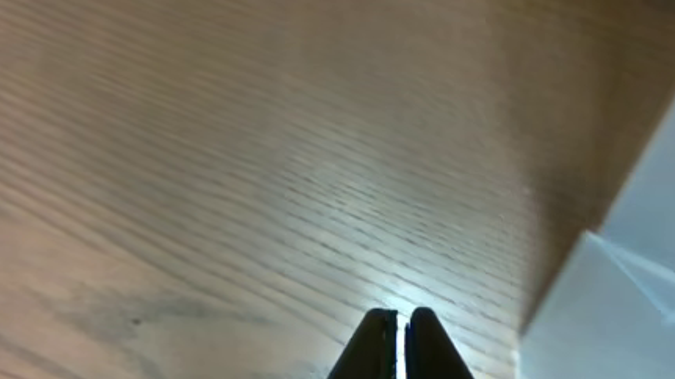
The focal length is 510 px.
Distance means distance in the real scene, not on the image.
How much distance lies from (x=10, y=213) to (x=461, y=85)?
225 millimetres

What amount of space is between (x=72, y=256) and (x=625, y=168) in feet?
0.832

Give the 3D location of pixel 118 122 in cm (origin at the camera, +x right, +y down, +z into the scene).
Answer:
(-9.8, -3.0, 23.9)

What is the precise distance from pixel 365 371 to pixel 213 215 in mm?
178

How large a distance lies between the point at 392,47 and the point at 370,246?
0.278 ft

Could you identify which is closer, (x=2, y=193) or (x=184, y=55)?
(x=184, y=55)

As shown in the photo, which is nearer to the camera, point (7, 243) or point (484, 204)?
point (484, 204)

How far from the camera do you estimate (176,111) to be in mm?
231

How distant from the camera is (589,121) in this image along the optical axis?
18.8 cm

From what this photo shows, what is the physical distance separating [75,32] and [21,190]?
8.3 cm

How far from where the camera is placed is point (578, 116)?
18.9cm

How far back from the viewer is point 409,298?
223 mm

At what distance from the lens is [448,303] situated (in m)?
0.219

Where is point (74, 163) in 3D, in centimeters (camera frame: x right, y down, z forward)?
(-12.2, -1.3, 24.9)

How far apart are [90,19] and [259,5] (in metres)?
0.079

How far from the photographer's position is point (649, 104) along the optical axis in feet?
0.595

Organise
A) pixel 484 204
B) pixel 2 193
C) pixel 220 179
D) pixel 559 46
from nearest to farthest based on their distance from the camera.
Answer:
pixel 559 46 → pixel 484 204 → pixel 220 179 → pixel 2 193

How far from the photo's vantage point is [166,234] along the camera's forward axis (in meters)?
0.246

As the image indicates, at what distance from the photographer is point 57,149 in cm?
25.0

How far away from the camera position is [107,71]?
23.4cm

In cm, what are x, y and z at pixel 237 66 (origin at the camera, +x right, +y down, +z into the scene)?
(-4.2, -5.3, 21.9)

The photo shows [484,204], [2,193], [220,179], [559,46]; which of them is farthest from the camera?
[2,193]

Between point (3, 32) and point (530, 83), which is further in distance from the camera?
point (3, 32)
